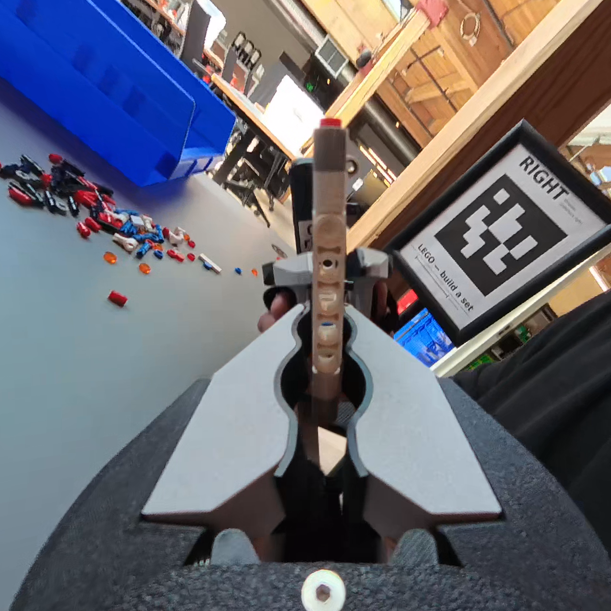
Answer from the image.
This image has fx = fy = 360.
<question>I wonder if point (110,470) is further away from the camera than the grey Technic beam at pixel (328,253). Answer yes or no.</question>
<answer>No.</answer>
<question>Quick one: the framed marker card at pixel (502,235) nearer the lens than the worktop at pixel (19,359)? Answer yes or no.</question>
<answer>No.</answer>
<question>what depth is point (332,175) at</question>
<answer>About 97 mm.</answer>
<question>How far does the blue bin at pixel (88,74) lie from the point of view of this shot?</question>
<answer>About 354 mm.</answer>
